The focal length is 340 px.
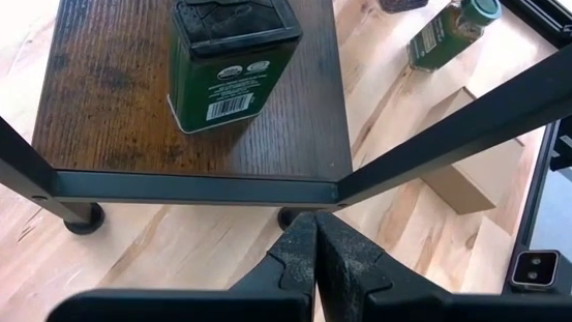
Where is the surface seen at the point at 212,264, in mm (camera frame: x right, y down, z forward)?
(-66, 92, 296)

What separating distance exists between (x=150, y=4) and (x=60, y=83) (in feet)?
0.270

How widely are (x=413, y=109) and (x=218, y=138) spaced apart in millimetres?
304

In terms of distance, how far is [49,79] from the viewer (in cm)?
19.3

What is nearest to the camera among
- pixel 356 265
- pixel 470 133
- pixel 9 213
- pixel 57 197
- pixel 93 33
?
pixel 356 265

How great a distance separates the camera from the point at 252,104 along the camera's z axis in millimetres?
216

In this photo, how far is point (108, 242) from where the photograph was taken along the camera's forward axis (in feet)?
0.902

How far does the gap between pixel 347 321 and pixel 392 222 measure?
0.319 meters

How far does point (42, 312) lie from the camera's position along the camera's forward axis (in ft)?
0.806

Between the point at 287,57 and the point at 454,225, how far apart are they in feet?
1.056

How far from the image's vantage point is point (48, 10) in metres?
0.322

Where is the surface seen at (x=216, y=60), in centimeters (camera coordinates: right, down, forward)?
(-3.2, -4.7, 15.6)

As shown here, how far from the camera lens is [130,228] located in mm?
284

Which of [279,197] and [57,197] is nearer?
[57,197]

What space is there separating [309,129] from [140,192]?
0.121m

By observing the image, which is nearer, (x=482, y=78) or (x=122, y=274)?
(x=122, y=274)

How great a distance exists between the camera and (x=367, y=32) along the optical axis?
0.452m

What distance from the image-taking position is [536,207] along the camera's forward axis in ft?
1.463

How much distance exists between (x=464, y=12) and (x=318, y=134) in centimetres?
25.8

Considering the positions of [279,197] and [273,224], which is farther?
[273,224]

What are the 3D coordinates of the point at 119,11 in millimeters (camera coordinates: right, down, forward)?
(-111, -99, 222)

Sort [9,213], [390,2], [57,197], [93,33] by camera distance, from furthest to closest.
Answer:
[390,2] > [9,213] > [93,33] > [57,197]

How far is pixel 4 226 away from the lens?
0.837 ft
